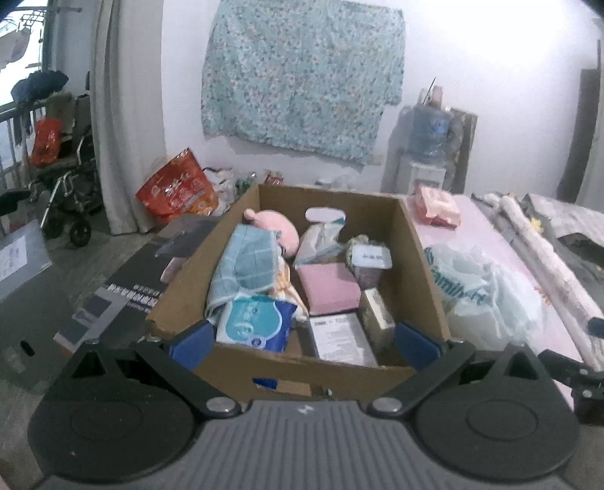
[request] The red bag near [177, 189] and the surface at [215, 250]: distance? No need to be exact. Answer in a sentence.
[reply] The segment joining the red bag near [177, 189] and the surface at [215, 250] has a length of 126 cm.
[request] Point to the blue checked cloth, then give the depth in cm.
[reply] [249, 260], 37 cm
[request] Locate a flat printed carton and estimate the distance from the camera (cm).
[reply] [128, 287], 51 cm
